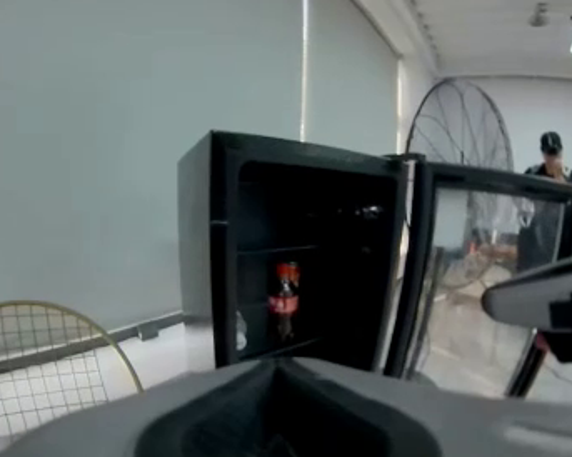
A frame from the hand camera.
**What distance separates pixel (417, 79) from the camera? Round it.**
228 cm

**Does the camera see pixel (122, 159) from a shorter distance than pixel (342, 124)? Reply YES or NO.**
YES

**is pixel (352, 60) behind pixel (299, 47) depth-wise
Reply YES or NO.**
YES

